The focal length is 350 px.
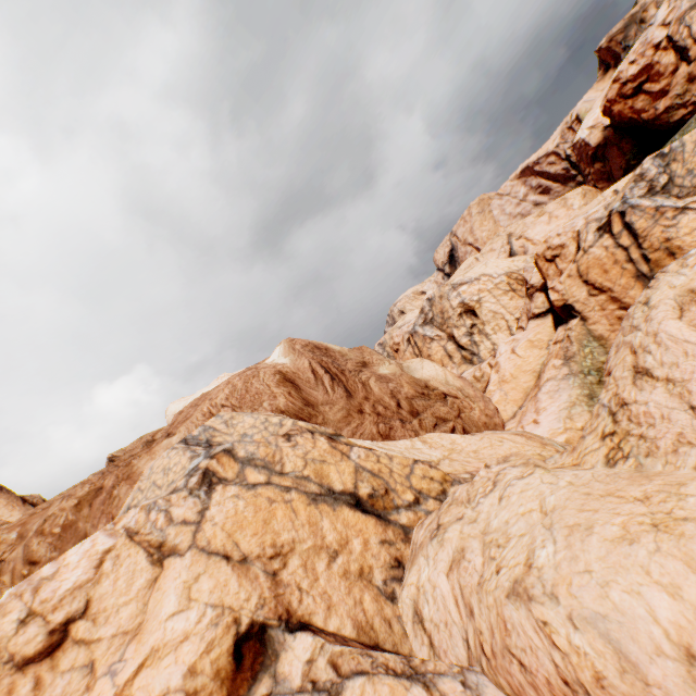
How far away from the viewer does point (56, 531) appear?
12.3 meters

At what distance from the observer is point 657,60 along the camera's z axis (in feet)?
144

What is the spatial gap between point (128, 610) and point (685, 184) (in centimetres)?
2619

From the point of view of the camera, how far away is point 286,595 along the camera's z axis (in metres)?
6.15

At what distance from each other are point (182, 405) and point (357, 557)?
2842 cm

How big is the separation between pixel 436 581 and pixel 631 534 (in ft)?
11.1

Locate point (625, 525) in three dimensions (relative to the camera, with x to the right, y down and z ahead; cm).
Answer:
(323, 207, 405)

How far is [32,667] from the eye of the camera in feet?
16.9

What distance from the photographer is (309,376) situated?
15641mm

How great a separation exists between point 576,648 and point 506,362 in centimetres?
2411

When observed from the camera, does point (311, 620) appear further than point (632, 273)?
No

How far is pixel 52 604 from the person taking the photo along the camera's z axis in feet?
18.9

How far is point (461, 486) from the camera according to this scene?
7.82 metres

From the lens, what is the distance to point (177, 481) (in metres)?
8.30

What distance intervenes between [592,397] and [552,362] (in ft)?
9.84

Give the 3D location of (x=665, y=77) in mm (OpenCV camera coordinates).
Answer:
(40281, -34339, 44219)

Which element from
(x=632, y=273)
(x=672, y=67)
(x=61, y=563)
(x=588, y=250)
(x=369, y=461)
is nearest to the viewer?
(x=61, y=563)

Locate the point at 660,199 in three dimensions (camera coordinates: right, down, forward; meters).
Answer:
(15.78, -7.49, 17.56)

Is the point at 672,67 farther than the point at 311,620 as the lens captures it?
Yes

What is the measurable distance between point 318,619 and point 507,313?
36721 millimetres

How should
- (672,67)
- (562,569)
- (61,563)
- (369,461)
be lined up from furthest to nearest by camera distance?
(672,67)
(369,461)
(61,563)
(562,569)

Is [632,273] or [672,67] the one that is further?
[672,67]

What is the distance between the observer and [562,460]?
671 cm
